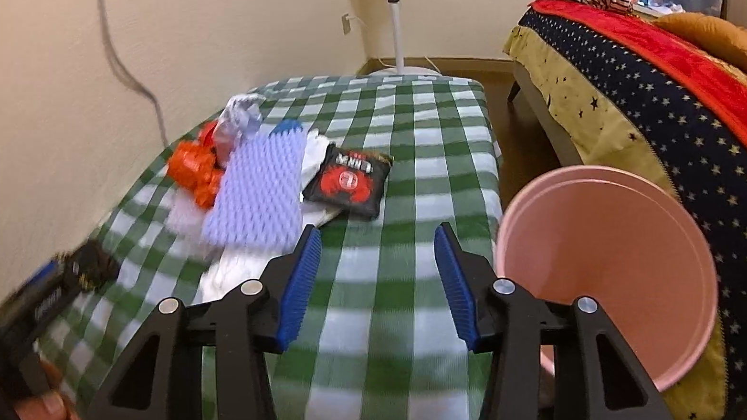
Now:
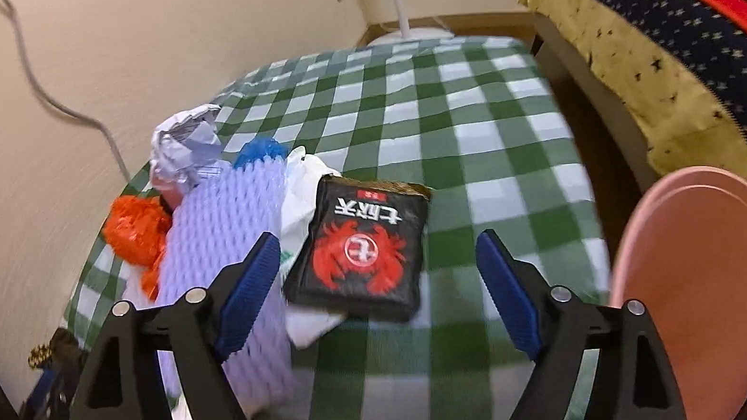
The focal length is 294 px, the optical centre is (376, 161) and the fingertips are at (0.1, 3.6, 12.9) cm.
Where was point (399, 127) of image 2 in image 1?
[379, 128]
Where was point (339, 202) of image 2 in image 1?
[338, 156]
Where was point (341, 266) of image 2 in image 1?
[336, 186]
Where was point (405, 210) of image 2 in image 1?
[375, 166]
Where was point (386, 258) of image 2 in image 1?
[362, 186]
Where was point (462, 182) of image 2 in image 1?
[412, 158]
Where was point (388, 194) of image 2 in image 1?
[367, 156]
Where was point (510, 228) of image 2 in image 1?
[436, 182]
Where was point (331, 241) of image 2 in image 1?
[331, 174]
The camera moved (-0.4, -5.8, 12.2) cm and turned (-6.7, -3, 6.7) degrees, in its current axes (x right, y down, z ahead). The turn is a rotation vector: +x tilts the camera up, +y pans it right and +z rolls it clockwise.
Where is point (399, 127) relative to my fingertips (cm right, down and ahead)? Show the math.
In image 1: (379, 128)
Lens distortion: small
With the camera's turn undone = (379, 128) rotated by (6.7, 3, -6.7) degrees = (389, 92)
Parallax in y = 92 - 127 = -35 px
Pixels from centre = 92 - 161 = -69 px
Depth = (focal length × move down - pixels from centre × move ahead) / parallax = (294 × (-5.8) - (-69) × 12.2) / (-35) = (-1705.2 - (-841.8)) / (-35) = -863.4 / (-35) = 24.7 cm
Right of the camera = (x - centre x) × depth / focal length = (399 - 376) × 24.7 / 294 = 1.9 cm
Down from the camera = (y - centre y) × depth / focal length = (127 - 161) × 24.7 / 294 = -2.9 cm
From the fingertips = (right, down, depth) - fingertips = (1.9, -2.9, 24.7) - (0.1, 3.6, 12.9) = (1.8, -6.5, 11.8) cm
Is that point where the fingertips would close? no
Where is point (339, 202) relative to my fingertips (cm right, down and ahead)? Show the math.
In image 1: (338, 156)
Lens distortion: small
With the camera's turn undone = (338, 156) rotated by (6.7, 3, -6.7) degrees = (351, 125)
Parallax in y = 125 - 202 = -77 px
Pixels from centre = 125 - 161 = -36 px
Depth = (focal length × move down - pixels from centre × move ahead) / parallax = (294 × (-5.8) - (-36) × 12.2) / (-77) = (-1705.2 - (-439.2)) / (-77) = -1266 / (-77) = 16.4 cm
Right of the camera = (x - centre x) × depth / focal length = (339 - 376) × 16.4 / 294 = -2.1 cm
Down from the camera = (y - centre y) × depth / focal length = (202 - 161) × 16.4 / 294 = 2.3 cm
From the fingertips = (right, down, depth) - fingertips = (-2.1, 2.3, 16.4) - (0.1, 3.6, 12.9) = (-2.2, -1.3, 3.5) cm
Is that point where the fingertips would close? no
